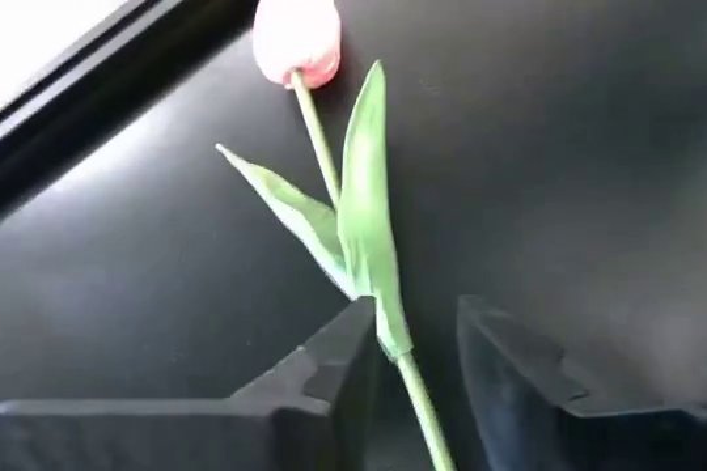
If pixel rows were numbered from the bottom of the photo upward, which of the pink bud at (296, 34) or the leaf at (308, 217) would sit on a higher-numbered row?
A. the leaf B. the pink bud

B.

If someone viewed this photo upside down, would the pink bud at (296, 34) look higher than the leaf at (308, 217) to them?
A. yes B. no

B.

